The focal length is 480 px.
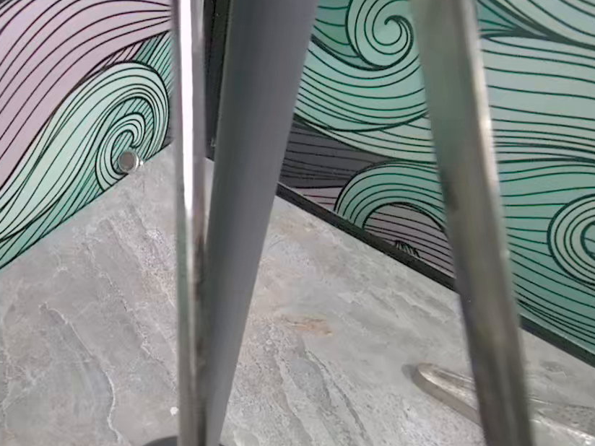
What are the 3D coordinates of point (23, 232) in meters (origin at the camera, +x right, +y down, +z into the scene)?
(-0.316, 0.007, 0.511)

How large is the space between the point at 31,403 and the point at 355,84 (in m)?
0.493

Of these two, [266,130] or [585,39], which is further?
[585,39]

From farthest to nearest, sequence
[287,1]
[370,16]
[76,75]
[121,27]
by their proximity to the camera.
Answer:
1. [370,16]
2. [121,27]
3. [76,75]
4. [287,1]

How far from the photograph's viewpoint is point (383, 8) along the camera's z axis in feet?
1.934

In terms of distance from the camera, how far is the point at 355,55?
0.624 m

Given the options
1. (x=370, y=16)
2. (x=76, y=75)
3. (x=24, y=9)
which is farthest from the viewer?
(x=370, y=16)

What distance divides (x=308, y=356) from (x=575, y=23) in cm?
36.1

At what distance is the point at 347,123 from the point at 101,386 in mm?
427

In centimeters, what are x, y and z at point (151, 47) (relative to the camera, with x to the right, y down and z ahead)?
(-18.0, -19.7, 60.0)

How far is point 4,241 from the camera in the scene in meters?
0.492

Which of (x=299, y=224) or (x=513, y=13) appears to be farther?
(x=299, y=224)

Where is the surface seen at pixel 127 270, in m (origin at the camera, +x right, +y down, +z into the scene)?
(-0.190, 0.048, 0.516)

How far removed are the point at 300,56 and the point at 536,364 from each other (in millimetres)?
522

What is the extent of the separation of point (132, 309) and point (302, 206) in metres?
0.273

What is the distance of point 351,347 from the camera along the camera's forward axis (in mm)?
514

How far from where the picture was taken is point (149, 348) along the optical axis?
454 mm

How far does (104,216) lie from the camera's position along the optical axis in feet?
1.852

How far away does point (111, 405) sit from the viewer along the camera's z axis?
1.324 feet

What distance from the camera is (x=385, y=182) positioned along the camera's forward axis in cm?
67.8

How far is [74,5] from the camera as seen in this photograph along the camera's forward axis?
18.74 inches

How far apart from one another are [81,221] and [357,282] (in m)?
0.331
